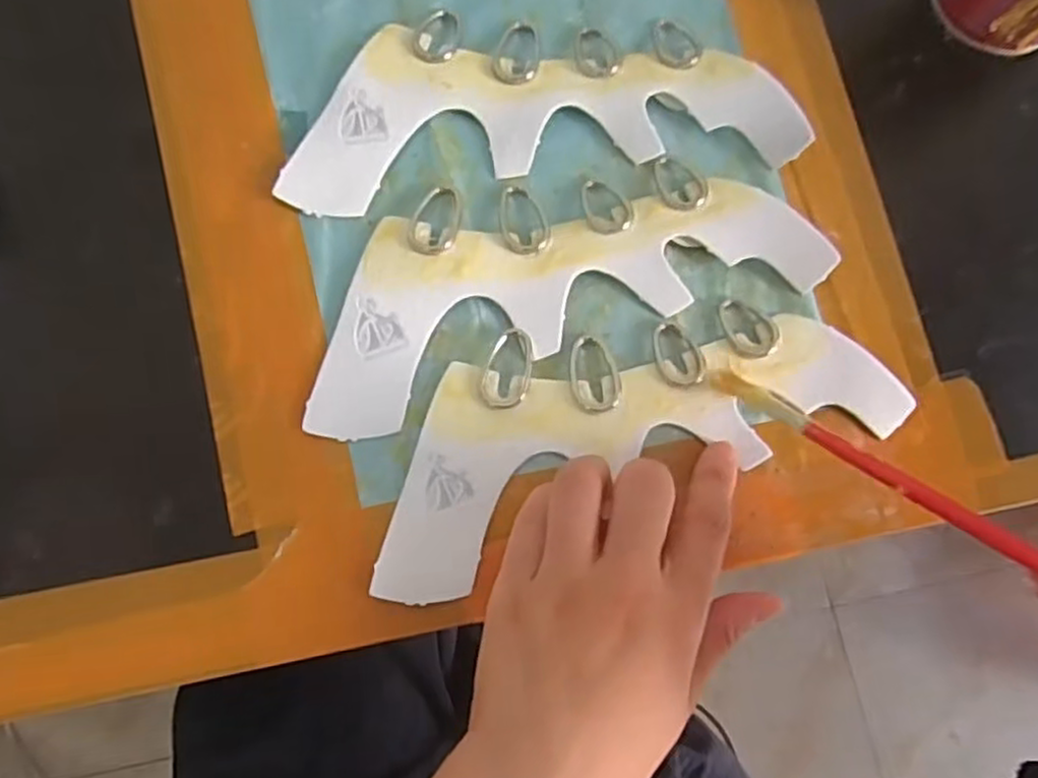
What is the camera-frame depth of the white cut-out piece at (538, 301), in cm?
30.1
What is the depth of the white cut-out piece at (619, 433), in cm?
29.7
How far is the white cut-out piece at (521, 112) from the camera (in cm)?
31.4
